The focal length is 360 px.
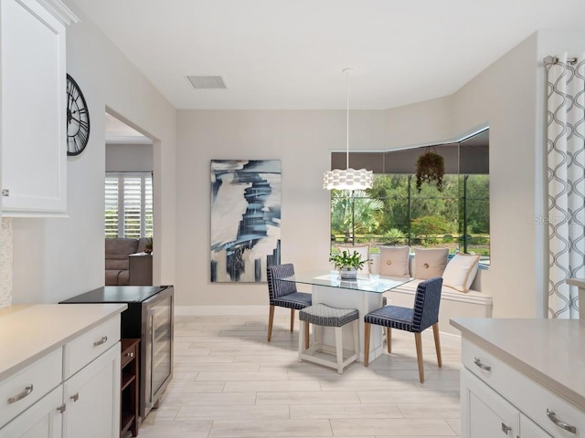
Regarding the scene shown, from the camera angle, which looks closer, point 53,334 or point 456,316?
point 53,334

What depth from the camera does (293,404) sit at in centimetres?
263

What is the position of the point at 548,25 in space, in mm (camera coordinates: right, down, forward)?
(2055, -1557, 2877)

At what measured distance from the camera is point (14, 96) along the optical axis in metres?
1.53

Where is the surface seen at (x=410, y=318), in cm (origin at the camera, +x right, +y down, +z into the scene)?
(103, 86, 312)

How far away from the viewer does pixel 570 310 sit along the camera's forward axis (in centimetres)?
276

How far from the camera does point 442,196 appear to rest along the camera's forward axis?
4.83 metres

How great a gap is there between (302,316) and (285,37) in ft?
8.09

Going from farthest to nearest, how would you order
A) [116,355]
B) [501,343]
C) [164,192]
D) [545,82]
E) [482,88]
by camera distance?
1. [164,192]
2. [482,88]
3. [545,82]
4. [116,355]
5. [501,343]

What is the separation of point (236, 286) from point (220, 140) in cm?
209

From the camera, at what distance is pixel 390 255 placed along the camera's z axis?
16.1ft

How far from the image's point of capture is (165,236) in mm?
4617

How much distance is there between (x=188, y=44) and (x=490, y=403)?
3.35 m

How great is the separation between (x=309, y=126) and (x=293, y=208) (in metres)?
1.19

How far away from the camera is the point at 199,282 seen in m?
5.03

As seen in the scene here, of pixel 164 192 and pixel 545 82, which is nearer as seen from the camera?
pixel 545 82

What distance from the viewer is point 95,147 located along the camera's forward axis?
111 inches

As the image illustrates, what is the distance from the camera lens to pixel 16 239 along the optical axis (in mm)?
2080

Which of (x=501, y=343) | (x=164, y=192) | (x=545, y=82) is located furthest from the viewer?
(x=164, y=192)

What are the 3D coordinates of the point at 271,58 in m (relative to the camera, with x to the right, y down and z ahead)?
(-0.21, -1.56, 3.49)

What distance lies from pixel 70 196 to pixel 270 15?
197 cm

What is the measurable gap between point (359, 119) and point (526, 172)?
2527 millimetres

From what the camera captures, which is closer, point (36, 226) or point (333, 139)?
point (36, 226)
